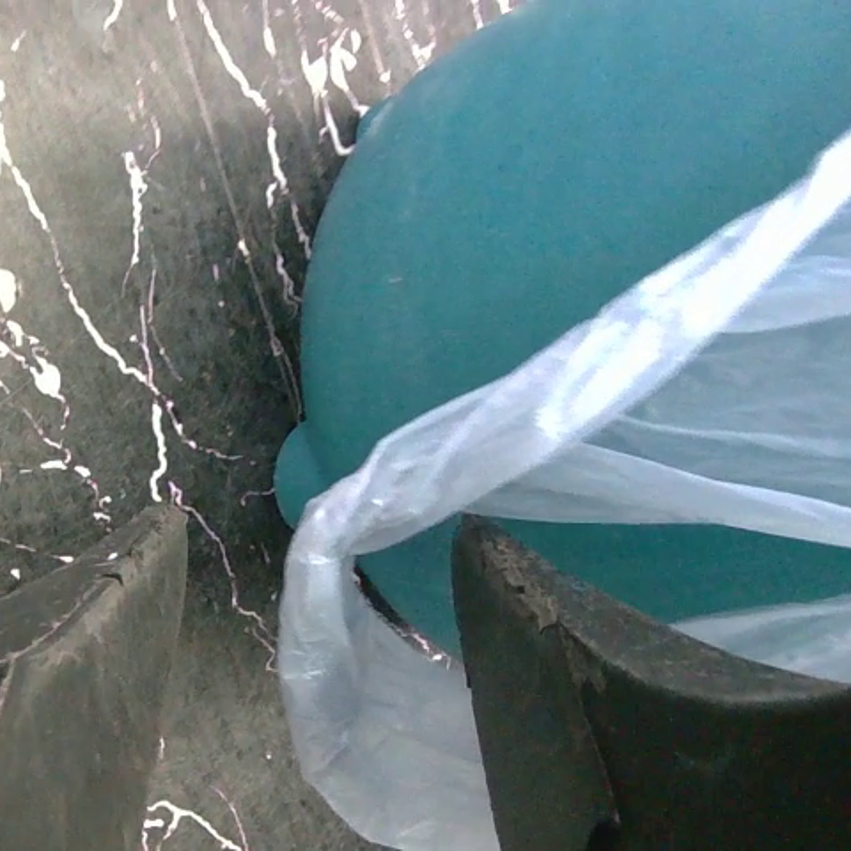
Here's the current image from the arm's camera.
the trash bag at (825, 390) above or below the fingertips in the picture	above
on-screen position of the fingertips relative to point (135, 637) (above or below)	above
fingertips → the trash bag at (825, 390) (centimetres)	8.8
